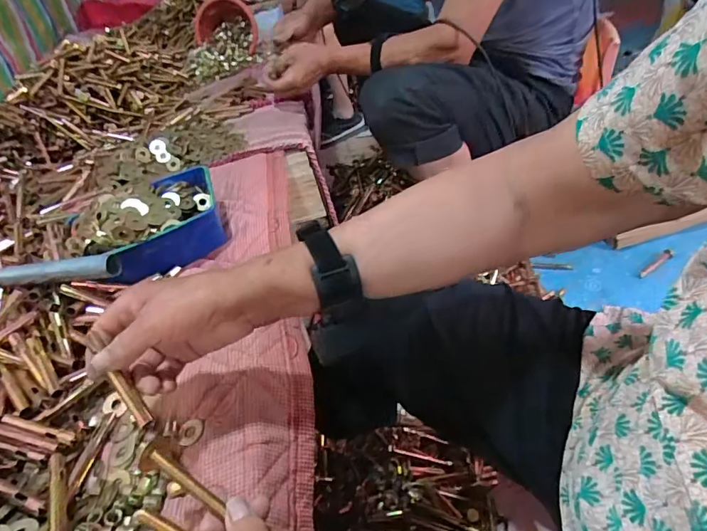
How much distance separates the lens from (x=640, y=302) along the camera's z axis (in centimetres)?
104.5

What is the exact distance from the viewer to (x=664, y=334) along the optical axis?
0.279 meters

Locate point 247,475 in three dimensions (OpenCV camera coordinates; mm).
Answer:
(-85, 168, 369)

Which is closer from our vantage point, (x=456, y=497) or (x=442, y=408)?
(x=442, y=408)

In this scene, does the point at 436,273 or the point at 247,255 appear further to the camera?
the point at 247,255

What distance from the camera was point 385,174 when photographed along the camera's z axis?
1.207 meters

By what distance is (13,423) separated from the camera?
0.420 metres

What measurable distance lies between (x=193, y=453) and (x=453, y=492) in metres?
0.447

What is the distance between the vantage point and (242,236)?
0.602 meters

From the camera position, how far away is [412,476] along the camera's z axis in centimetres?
69.7

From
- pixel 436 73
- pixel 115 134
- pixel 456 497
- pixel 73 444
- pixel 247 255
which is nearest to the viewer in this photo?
pixel 73 444

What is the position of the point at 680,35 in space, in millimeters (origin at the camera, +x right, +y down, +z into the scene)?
(173, -121, 243)

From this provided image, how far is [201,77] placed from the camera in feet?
3.936

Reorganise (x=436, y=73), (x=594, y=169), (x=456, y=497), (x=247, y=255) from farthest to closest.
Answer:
(x=436, y=73), (x=456, y=497), (x=247, y=255), (x=594, y=169)

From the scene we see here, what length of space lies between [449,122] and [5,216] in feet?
2.438

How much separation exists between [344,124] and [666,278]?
1270 mm

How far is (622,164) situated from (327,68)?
719 millimetres

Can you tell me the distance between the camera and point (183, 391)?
1.452 ft

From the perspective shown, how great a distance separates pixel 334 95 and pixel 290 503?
1672mm

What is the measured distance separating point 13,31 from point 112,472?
1.820 metres

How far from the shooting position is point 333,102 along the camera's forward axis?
1843 millimetres

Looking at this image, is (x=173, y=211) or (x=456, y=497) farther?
(x=456, y=497)

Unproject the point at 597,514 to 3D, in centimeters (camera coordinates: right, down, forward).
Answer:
(17.0, 17.3, 32.0)
